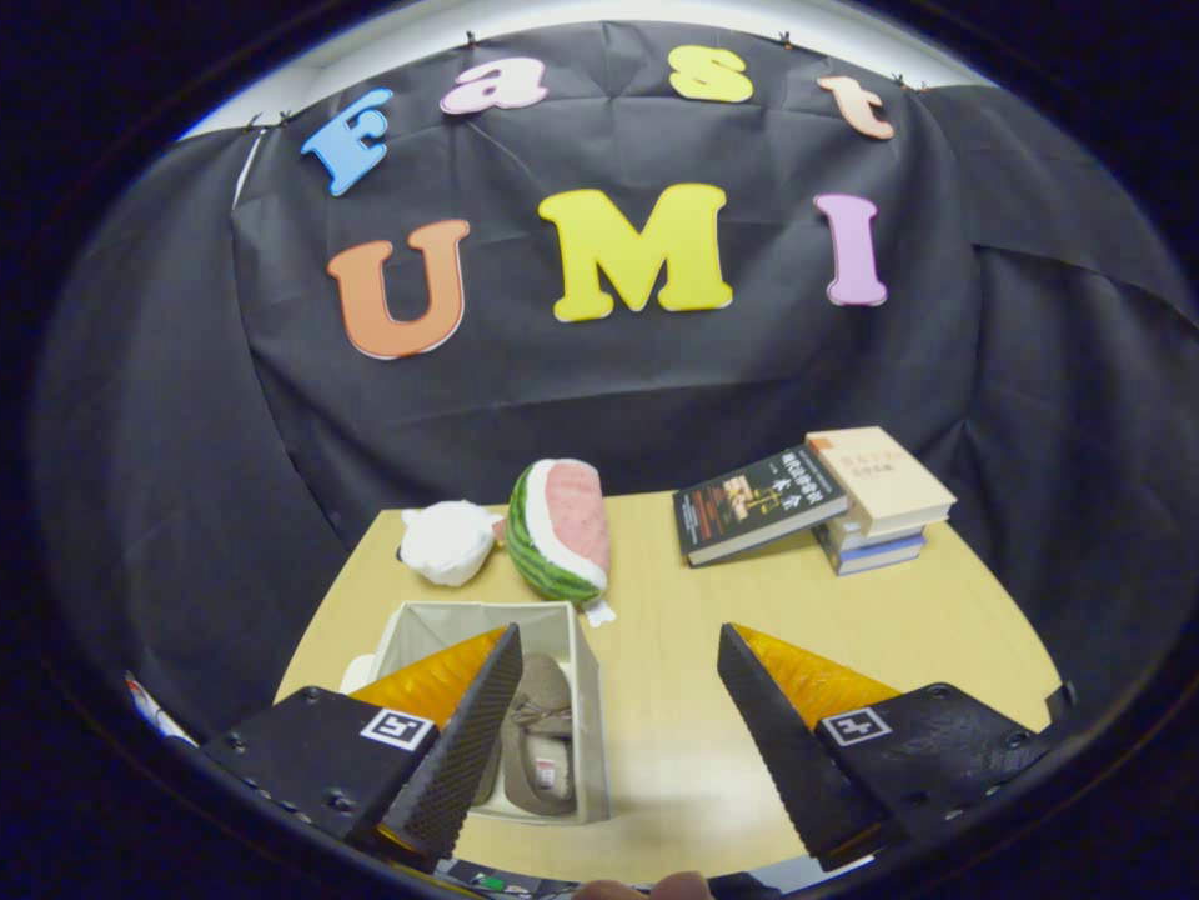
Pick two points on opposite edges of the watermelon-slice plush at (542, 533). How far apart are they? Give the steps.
Real span ≈ 14.5 cm
Opposite edges: (506, 533), (607, 533)
Apparent span = 607 − 506 = 101 px
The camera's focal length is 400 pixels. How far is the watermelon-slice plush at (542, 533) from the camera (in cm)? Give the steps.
Depth = focal length × real span ÷ apparent span = 400 × 14.5 ÷ 101 = 57.4 cm
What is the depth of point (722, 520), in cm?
62.0
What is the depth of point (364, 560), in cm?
65.7
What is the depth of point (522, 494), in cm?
58.7
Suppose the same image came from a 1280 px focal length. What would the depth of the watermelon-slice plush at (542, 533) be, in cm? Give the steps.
Depth = focal length × real span ÷ apparent span = 1280 × 14.5 ÷ 101 = 183.8 cm
